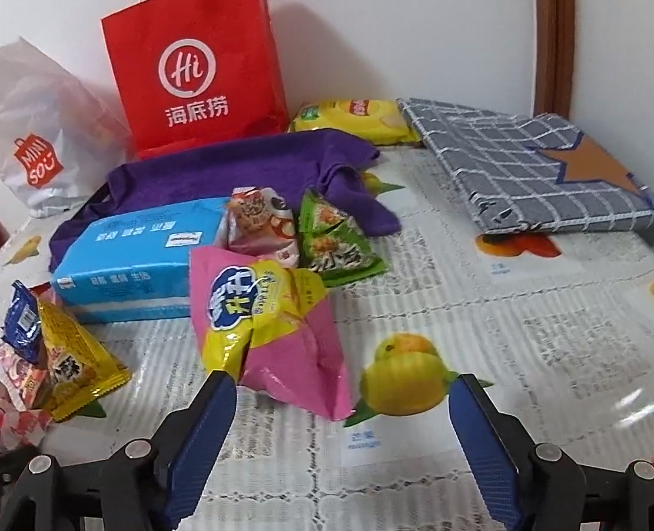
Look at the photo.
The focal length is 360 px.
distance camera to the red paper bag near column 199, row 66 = 0.403 m
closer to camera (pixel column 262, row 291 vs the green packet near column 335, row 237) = pixel column 262, row 291
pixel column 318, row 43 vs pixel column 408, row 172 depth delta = 0.090 m
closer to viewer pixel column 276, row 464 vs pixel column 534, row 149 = pixel column 276, row 464
